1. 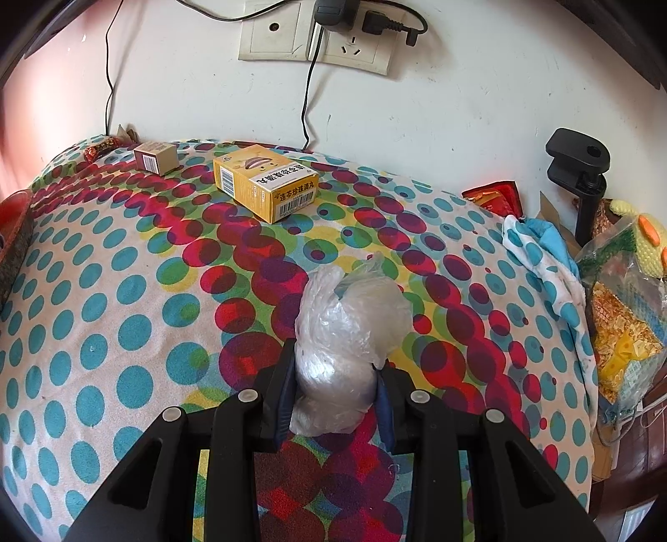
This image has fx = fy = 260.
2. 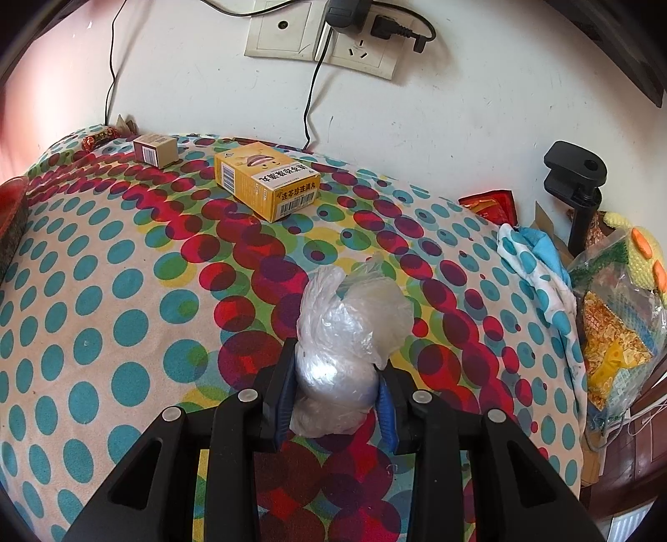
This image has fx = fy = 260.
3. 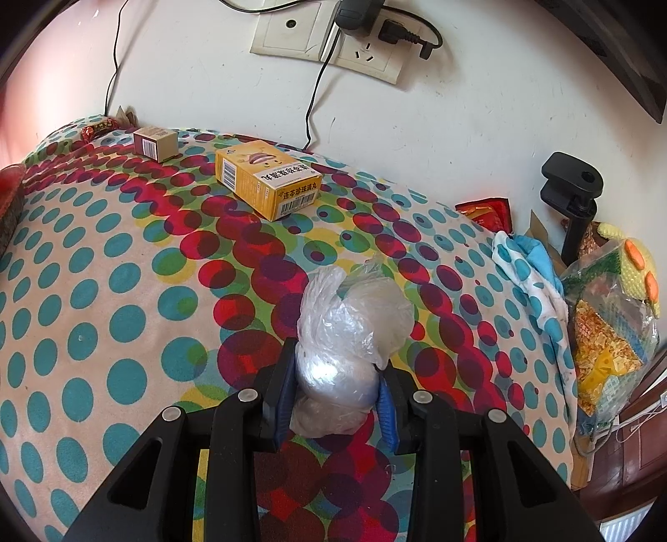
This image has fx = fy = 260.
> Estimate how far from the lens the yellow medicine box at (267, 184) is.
About 16.7 cm.
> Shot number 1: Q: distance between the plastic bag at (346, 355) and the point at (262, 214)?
About 13.5 cm.
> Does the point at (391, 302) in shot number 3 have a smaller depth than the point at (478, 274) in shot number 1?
Yes.
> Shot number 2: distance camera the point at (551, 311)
About 17.6 cm.
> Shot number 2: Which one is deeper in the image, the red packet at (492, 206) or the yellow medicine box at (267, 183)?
The red packet.
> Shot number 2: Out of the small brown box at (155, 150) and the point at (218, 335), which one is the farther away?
The small brown box at (155, 150).
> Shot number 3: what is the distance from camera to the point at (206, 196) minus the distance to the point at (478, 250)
About -6.5 cm.
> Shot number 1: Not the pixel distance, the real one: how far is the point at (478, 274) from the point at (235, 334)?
About 19.3 cm.
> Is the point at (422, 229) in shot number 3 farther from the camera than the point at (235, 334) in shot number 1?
Yes.
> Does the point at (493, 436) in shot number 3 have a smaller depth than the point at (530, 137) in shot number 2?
Yes.
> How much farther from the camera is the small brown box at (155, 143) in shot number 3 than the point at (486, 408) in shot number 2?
5.9 cm.
